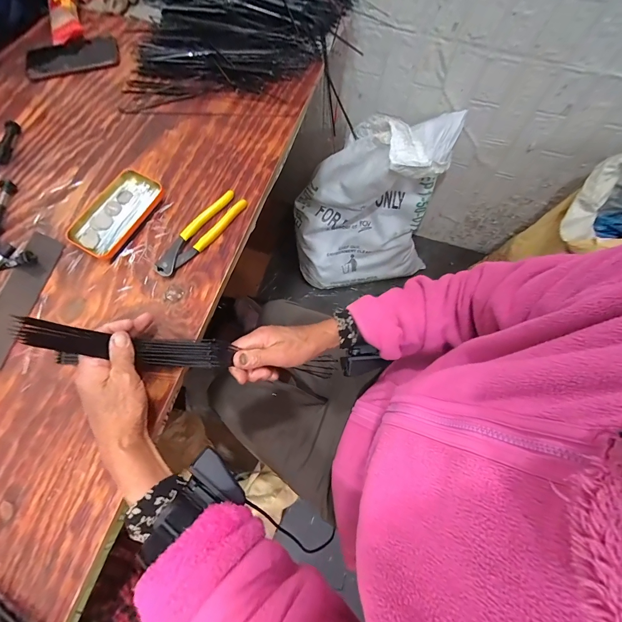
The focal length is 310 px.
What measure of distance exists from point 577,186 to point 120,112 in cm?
124.7

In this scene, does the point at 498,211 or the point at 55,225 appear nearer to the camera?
the point at 55,225

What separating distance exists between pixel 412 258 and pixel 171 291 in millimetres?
1057

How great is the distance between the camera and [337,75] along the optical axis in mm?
895

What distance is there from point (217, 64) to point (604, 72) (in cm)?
82.7

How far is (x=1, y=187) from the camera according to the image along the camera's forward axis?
491mm

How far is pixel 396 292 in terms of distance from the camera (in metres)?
0.42

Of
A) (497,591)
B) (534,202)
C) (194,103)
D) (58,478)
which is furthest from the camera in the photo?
(534,202)

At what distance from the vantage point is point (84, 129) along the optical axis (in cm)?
55.5

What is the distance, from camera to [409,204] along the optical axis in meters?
1.00

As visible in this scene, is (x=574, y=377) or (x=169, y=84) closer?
(x=574, y=377)

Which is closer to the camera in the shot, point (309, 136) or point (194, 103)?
point (194, 103)

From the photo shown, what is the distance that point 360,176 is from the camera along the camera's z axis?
2.653 ft

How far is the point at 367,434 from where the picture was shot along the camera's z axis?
1.401 feet

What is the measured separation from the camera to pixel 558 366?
0.628 feet

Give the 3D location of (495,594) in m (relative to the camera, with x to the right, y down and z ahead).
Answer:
(0.097, 0.150, 0.163)

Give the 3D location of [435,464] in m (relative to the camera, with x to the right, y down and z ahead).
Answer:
(0.098, 0.120, 0.242)

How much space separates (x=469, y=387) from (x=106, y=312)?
17.83 inches

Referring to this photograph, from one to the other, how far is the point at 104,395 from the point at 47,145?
0.50 m

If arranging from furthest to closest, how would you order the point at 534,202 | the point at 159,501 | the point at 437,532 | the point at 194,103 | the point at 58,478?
the point at 534,202 > the point at 194,103 > the point at 58,478 > the point at 159,501 > the point at 437,532

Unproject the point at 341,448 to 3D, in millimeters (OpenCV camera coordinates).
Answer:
(44, 202, 453)

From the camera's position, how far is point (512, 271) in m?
0.34

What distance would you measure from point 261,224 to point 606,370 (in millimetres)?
1160
